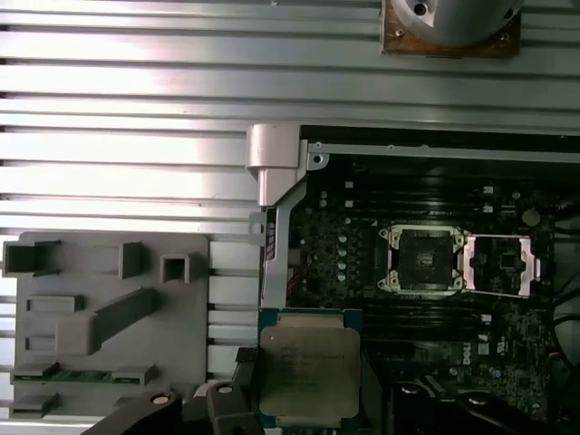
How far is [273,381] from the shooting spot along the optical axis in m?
0.151

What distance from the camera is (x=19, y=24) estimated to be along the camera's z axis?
0.421 meters

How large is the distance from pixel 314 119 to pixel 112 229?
266 mm

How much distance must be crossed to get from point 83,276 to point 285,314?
13.49 inches

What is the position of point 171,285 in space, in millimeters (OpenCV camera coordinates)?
(-132, 73, 408)

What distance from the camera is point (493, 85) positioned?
41.7cm

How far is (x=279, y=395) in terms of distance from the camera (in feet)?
0.495

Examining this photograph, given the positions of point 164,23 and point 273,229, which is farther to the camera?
point 164,23

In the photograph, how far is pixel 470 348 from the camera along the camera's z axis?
390 mm

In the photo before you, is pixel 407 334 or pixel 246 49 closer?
pixel 407 334

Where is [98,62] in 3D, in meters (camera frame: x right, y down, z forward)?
(-0.224, -0.187, 0.420)

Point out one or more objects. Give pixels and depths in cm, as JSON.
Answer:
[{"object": "cpu", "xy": [310, 370], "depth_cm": 15.1}, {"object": "grey fixture block", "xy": [110, 317], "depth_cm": 30.5}, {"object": "slatted metal table", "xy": [128, 91], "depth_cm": 41.9}, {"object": "hinged cover plate", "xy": [500, 265], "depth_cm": 39.0}, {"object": "open computer case", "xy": [435, 149], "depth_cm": 24.4}]

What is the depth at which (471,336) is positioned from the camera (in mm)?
383

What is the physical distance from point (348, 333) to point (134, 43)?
16.70 inches

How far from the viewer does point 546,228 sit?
39.2 centimetres

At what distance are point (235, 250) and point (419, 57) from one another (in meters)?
0.311

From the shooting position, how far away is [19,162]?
42.0cm

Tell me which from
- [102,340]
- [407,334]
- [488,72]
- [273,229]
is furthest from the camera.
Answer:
[488,72]
